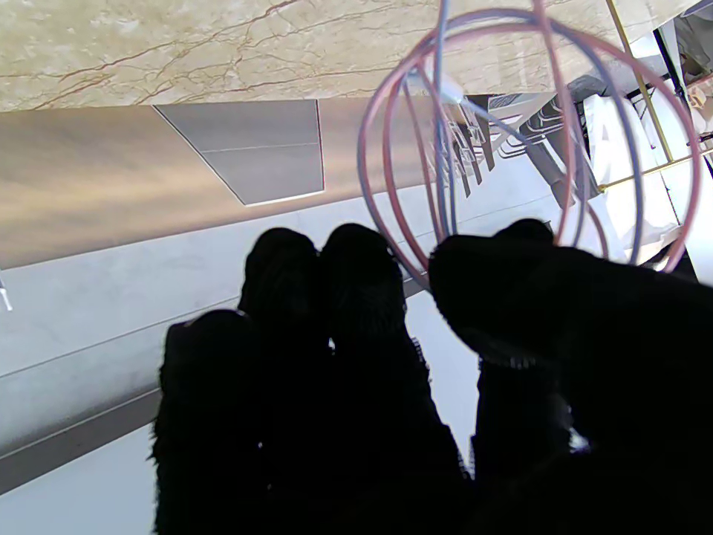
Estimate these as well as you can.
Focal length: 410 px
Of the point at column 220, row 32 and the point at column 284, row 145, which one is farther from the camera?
the point at column 284, row 145
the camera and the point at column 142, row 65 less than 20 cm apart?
no
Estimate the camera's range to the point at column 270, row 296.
9.4 cm
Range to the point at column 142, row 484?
39.6 cm
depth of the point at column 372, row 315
9.5 cm
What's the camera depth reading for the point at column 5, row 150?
40.3 cm
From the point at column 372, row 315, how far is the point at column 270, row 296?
2.3 cm
